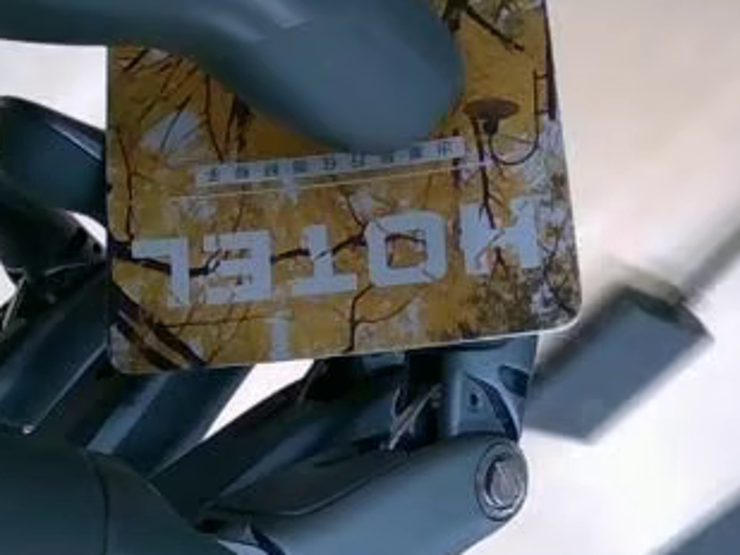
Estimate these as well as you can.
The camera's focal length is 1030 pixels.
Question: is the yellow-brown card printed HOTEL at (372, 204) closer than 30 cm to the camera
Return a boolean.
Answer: true

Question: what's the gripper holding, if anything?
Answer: it's holding a yellow-brown card with upside-down HOTEL lettering on it.

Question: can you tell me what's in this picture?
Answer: a dark blue-grey robotic hand is gripping a card with a tree-branch design in front of a pale, blurry background.

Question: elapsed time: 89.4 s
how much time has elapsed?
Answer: 89.4 s

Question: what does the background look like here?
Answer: it's a pale, whitish blurry background with a dark grey blocky object off to the right.

